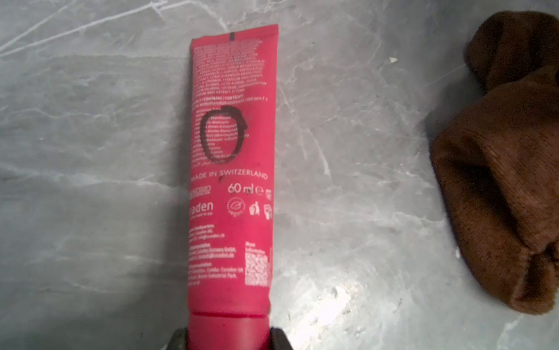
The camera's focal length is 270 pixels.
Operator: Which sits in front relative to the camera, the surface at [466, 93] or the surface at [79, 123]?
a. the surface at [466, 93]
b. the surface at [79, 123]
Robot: b
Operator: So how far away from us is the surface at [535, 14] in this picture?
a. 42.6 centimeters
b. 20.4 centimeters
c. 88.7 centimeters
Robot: b
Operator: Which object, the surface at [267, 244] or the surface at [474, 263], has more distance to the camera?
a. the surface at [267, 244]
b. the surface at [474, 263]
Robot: b
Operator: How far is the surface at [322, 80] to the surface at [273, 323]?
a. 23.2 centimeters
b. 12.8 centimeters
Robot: b
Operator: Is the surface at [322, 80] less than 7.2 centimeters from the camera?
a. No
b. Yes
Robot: a
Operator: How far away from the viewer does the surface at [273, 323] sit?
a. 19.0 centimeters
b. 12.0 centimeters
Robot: b
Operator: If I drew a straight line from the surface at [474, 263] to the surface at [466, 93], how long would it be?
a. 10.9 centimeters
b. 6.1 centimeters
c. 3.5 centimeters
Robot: a
